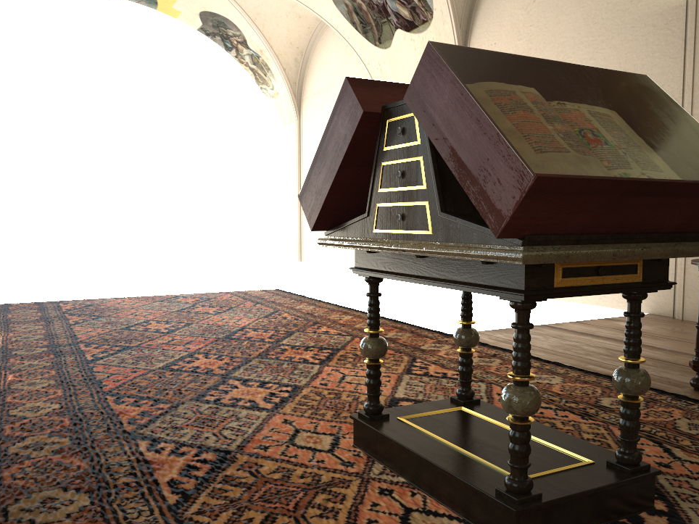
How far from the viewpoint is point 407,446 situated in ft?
10.1

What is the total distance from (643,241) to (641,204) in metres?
0.21

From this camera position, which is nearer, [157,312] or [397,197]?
[397,197]

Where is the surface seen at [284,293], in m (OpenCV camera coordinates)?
(-1.11, 0.54, 11.02)

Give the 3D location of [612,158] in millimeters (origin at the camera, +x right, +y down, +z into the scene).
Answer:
(928, -366, 2267)

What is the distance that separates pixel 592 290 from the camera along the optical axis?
2482 mm

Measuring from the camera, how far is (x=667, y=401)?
14.5 ft

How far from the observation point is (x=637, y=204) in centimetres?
230

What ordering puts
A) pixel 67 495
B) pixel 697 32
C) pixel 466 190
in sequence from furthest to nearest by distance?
1. pixel 697 32
2. pixel 67 495
3. pixel 466 190

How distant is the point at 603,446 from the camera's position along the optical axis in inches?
141

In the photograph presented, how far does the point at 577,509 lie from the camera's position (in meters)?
2.56

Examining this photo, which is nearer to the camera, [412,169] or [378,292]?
[412,169]

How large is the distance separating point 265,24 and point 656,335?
13.7 meters

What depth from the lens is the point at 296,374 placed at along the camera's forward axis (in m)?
5.24

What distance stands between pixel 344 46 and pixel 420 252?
14906 mm

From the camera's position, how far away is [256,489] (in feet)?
9.83

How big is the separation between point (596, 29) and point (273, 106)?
40.5 feet

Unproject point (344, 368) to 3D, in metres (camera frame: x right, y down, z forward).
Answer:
(-0.04, 0.91, 5.45)

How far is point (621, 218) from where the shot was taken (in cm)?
233

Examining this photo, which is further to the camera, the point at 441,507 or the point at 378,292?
the point at 378,292

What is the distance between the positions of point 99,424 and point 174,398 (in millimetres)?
655

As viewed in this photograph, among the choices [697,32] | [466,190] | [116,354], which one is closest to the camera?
[466,190]

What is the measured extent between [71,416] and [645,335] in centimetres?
592
